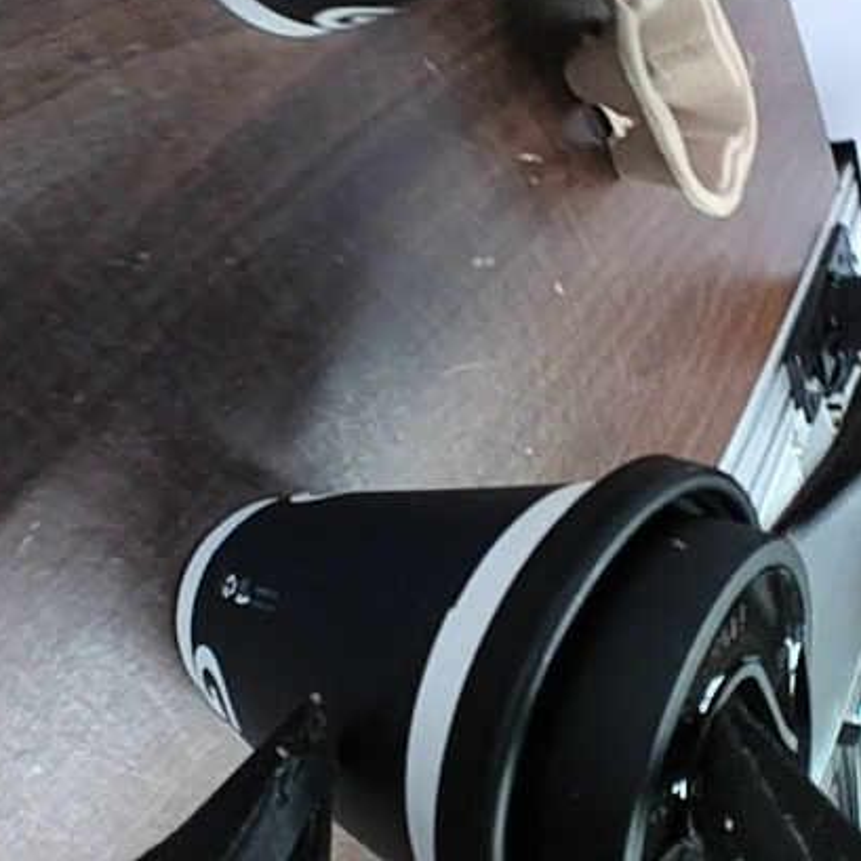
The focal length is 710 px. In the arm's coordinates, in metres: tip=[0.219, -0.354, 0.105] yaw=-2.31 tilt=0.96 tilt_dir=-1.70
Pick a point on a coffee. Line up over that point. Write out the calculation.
Coffee: pixel (455, 651)
Spot straight below the gripper: (520, 743)
Error right in the picture ≈ -0.012 m
Error up in the picture ≈ 0.018 m
Picture right, in the arm's axes = (cos(yaw), sin(yaw)) = (cos(-2.31), sin(-2.31)) = (-0.674, -0.739)
Picture up, in the arm's axes = (-sin(yaw), cos(yaw)) = (0.739, -0.674)
Move = error right * picture right + error up * picture up = -0.012 * (-0.674, -0.739) + 0.018 * (0.739, -0.674) = (0.021, -0.003) m
Goal = tip + move = (0.219, -0.354) + (0.021, -0.003) = (0.240, -0.357) m
Length of the move = sqrt(0.021^2 + (-0.003)^2) = 0.021 m
Already lined up (within 0.02 m)? 0.021 >= 0.02, so no
